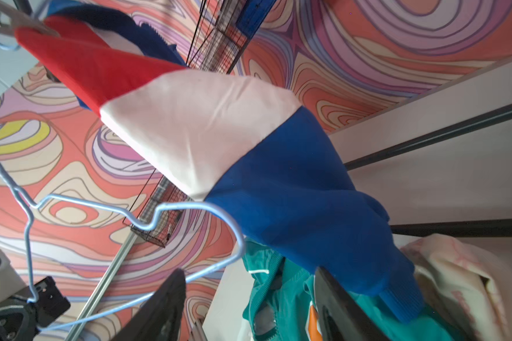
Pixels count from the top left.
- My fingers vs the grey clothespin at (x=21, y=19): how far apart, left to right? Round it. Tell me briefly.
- Estimate: 0.18 m left.
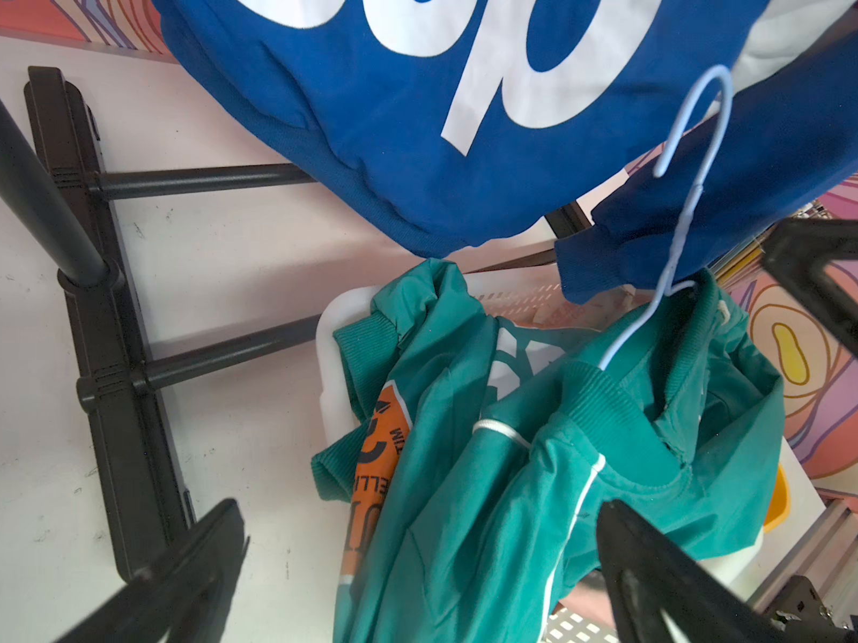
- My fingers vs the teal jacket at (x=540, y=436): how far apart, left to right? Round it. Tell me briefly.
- Estimate: 0.05 m right.
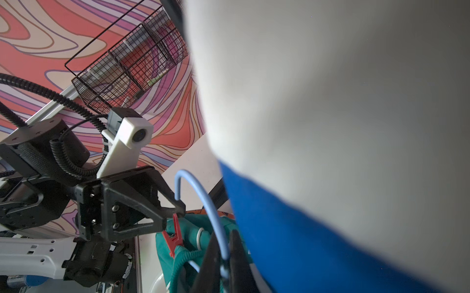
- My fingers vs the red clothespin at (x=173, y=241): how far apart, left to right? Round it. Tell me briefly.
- Estimate: 0.06 m left.
